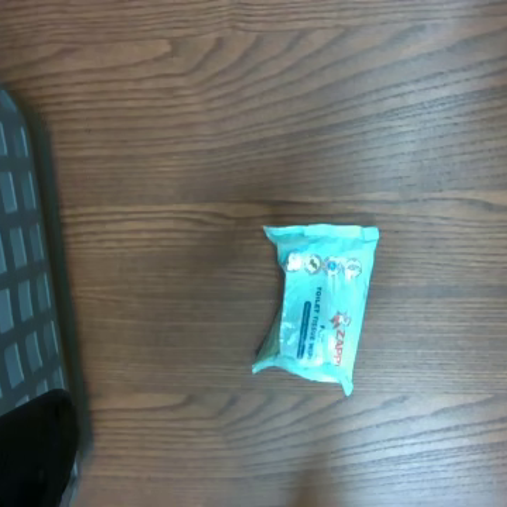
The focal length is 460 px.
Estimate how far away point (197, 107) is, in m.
0.345
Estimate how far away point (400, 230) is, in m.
0.349
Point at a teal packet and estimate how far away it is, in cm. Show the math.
Position in the image: (326, 252)
Edges: (308, 380), (322, 224)
Size in pixels = sqrt((322 - 308)^2 + (380 - 224)^2) = 157 px
Actual size: about 11.9 cm
Distance from the camera = focal length * actual size / size in pixels = 460 * 11.9 / 157 = 34.9 cm
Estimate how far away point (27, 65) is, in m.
0.350
